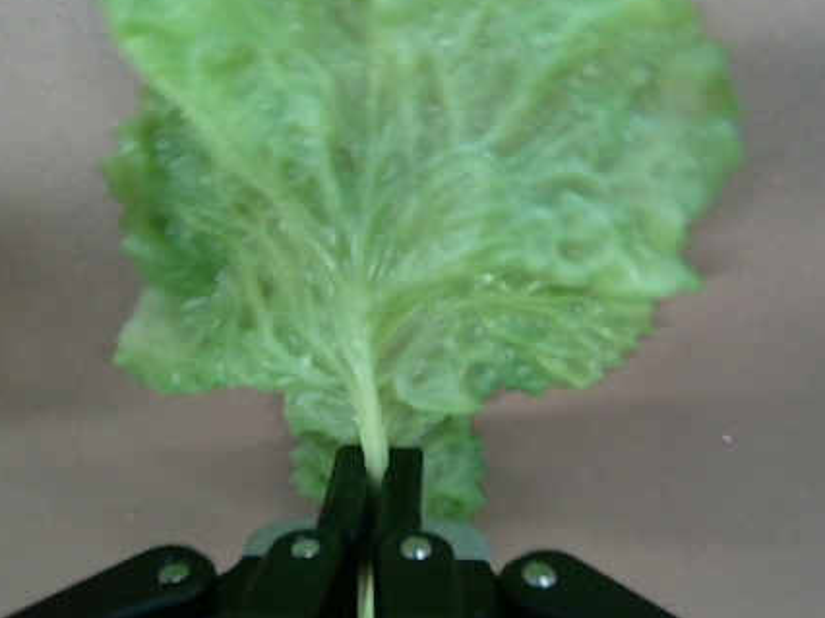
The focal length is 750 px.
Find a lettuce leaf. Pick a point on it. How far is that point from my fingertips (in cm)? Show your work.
Where the fingertips would meet: pixel (383, 495), depth: about 16.4 cm
Lettuce leaf: pixel (409, 142), depth: about 13.9 cm
Forward = object depth - fingertip depth = 13.9 - 16.4 = -2.5 cm
Right of the fingertips: about 0.7 cm
Down from the fingertips: about -7.4 cm
Distance = sqrt(forward^2 + right^2 + down^2) = sqrt((-2.5)^2 + 0.7^2 + (-7.4)^2) = 7.8 cm
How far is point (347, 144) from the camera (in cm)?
13.9
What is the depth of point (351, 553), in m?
0.128
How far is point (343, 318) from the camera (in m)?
0.143
